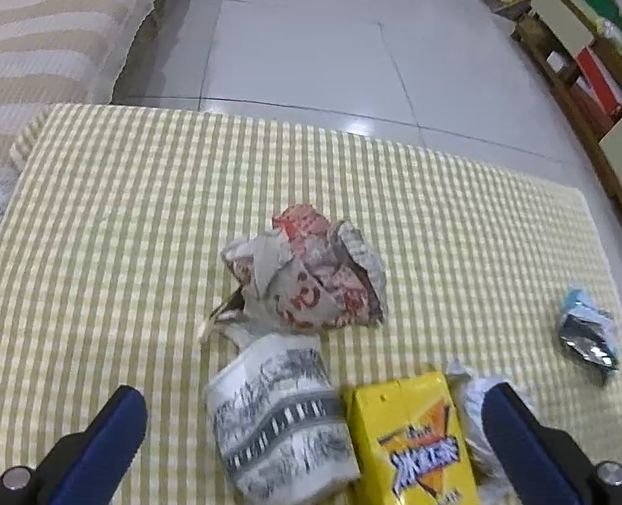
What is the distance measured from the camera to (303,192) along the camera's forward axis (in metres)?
0.299

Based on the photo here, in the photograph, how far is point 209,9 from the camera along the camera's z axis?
121.0 centimetres

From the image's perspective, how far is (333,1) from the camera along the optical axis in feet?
4.645

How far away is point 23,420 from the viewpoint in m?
0.177

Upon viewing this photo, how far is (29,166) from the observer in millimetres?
258

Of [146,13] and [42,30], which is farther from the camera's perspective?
[146,13]

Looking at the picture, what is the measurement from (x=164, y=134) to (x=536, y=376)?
13.31 inches

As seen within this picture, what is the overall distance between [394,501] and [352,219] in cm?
19.4

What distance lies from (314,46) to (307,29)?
108 mm

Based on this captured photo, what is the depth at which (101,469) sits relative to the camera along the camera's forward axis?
80 millimetres

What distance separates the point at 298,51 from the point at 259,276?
3.820 feet

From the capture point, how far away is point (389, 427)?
0.626 ft

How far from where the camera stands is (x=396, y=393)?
20.1cm

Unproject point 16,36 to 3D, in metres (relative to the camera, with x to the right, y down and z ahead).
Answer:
(-0.409, -0.306, 0.412)

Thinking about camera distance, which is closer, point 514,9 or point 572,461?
point 572,461

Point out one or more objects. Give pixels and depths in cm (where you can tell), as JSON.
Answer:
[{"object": "yellow juice carton", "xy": [424, 485], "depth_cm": 17.9}, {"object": "crumpled red-patterned wrapper", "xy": [312, 280], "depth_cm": 17.2}, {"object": "white crumpled paper", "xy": [474, 421]}, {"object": "checked tablecloth", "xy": [157, 226], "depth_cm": 26.0}, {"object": "silver-blue foil packet", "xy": [588, 336], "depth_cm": 26.7}, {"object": "crushed white paper cup", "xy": [281, 444], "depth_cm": 17.2}]

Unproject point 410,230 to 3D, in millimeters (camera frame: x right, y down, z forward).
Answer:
(74, -17, 305)

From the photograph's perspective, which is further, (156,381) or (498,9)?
(498,9)
